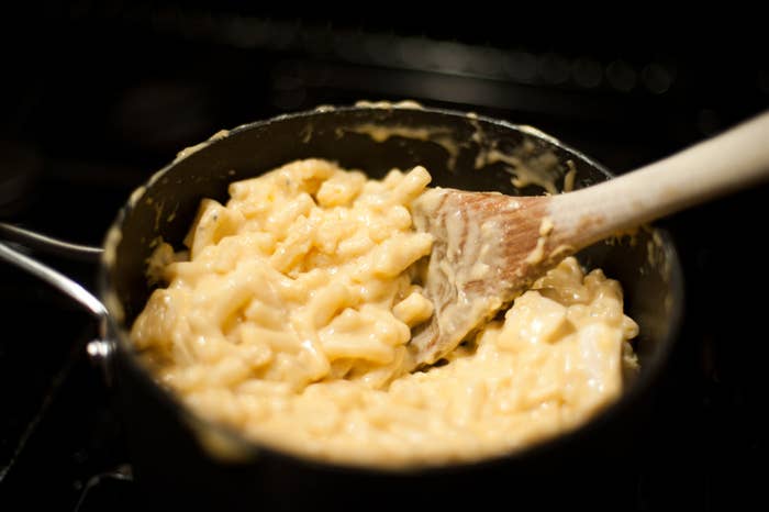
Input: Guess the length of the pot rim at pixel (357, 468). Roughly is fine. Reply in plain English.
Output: Somewhere around 0.16 metres.
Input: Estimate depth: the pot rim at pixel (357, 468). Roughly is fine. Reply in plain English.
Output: It's roughly 0.30 metres from the lens.
